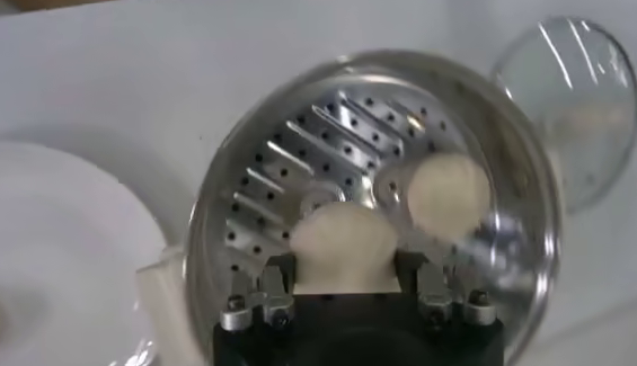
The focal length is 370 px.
(1) Estimate the distance from the camera to the spot at pixel x=290, y=37. Give it in centimetres.
Solution: 44.4 centimeters
(2) Estimate the distance from the camera to the spot at pixel x=230, y=201. Give it in centimetres.
Solution: 31.2 centimeters
(3) Estimate the distance from the camera to the spot at pixel x=10, y=55. Give it in centimetres.
Solution: 39.4 centimeters
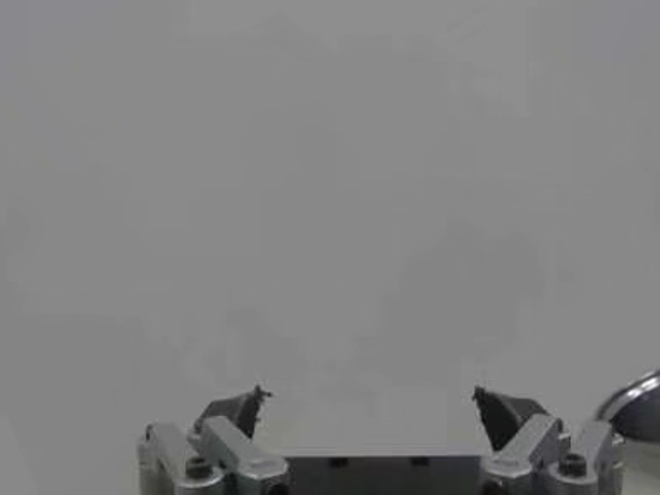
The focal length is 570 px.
(4) Estimate the distance from the camera to the spot at pixel x=246, y=126. Give it in centimetres.
Solution: 65.7 centimeters
(5) Estimate the distance from the camera to the spot at pixel x=356, y=9. Give it in centimetres.
Solution: 67.8 centimeters
(6) Estimate the distance from the camera to the spot at pixel x=657, y=485. Give it in centimetres.
Solution: 30.8 centimeters
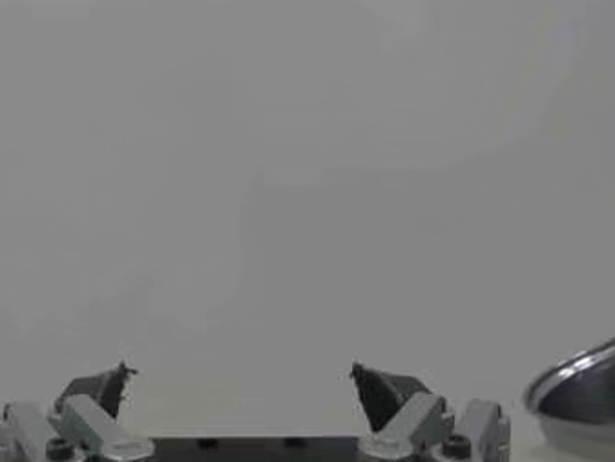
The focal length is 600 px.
(7) Estimate the distance from the camera to the spot at pixel x=50, y=187. Give it in centimetres.
Solution: 61.2 centimeters
(8) Estimate the distance from the camera to the spot at pixel x=599, y=305. Give it in centimetres.
Solution: 70.5 centimeters
(9) Estimate the distance from the camera to the spot at pixel x=484, y=386. Give it in centimetres.
Solution: 68.3 centimeters
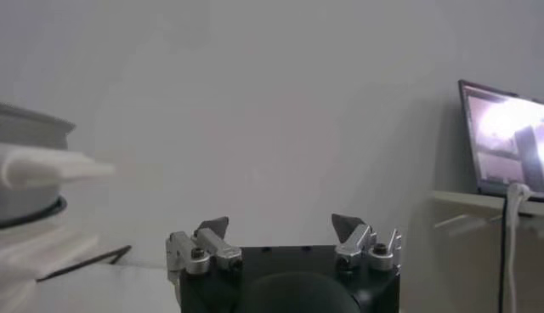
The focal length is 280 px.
(10) Estimate the distance from the camera to the spot at pixel x=454, y=150. Give it in centimetres.
Solution: 64.9 centimeters
(11) Estimate the distance from the camera to the spot at pixel x=336, y=153. Give it in centimetres.
Solution: 58.5 centimeters
(12) Estimate the distance from the camera to the spot at pixel x=509, y=34. Give it in centimetres.
Solution: 70.3 centimeters
